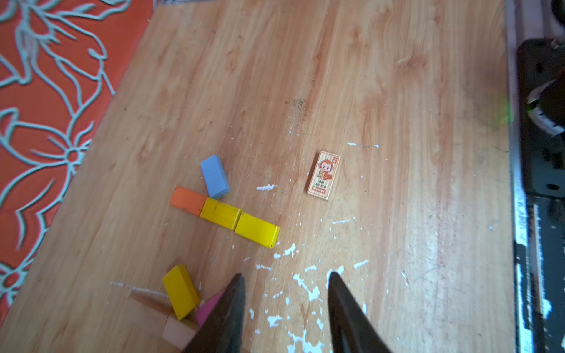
[request] depth of pixel (202, 224)
(in millimetres)
[reply] 310 mm
[request] What is the distance between the camera and pixel (106, 36), in millimetres?
[reply] 429 mm
[request] Is pixel (86, 143) nearer the camera than pixel (263, 175) is? Write 1 for yes and 0 for no.
[reply] 0
[request] Estimate depth: pixel (138, 103). (in millimetres)
[reply] 428 mm
[request] Give the 3D distance separating pixel (309, 303) and pixel (439, 56). (in millimetres)
[reply] 379 mm
